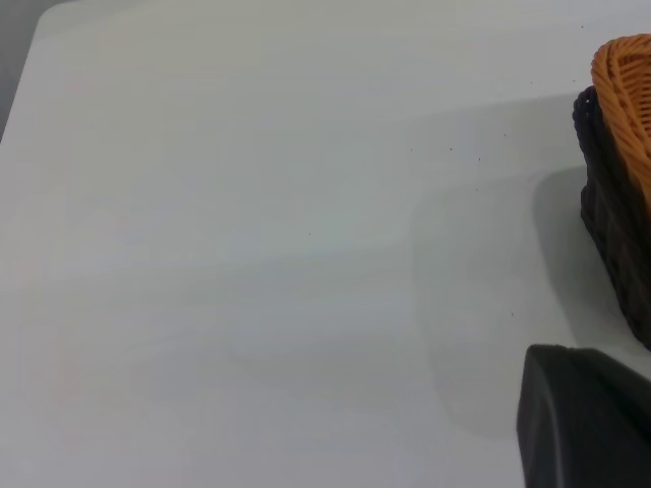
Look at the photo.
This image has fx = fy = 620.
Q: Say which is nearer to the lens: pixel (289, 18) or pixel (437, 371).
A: pixel (437, 371)
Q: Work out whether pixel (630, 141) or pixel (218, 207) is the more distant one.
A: pixel (218, 207)
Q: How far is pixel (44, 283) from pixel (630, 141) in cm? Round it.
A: 42 centimetres
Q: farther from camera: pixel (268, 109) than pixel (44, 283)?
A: yes
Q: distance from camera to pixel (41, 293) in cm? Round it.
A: 48 centimetres
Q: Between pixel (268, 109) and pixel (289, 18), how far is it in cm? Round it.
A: 13 centimetres
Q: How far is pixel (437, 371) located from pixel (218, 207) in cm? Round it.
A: 22 centimetres
